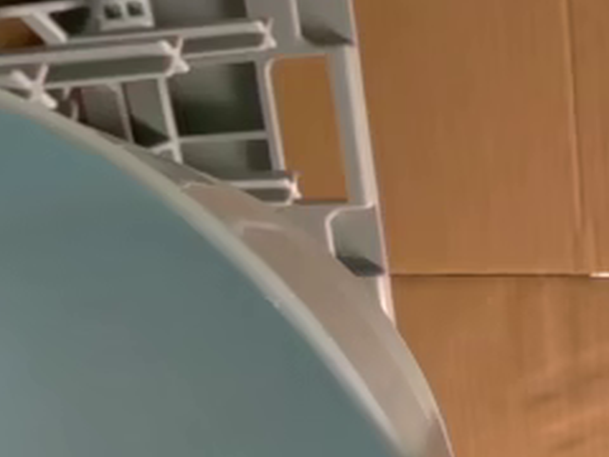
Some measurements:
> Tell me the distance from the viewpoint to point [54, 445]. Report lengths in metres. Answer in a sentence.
In this image, the depth of point [54, 445] is roughly 0.139 m.
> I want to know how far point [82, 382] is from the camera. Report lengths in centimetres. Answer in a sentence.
The range from the camera to point [82, 382] is 13.4 cm.
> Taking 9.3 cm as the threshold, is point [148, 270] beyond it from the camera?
Yep
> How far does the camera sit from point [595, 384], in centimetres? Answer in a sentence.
In camera coordinates, point [595, 384] has a depth of 43.8 cm.
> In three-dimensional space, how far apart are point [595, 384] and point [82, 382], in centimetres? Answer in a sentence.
Taking depth into account, point [595, 384] and point [82, 382] are 36.7 cm apart.
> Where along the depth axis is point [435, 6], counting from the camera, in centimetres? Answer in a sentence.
In camera coordinates, point [435, 6] has a depth of 41.3 cm.
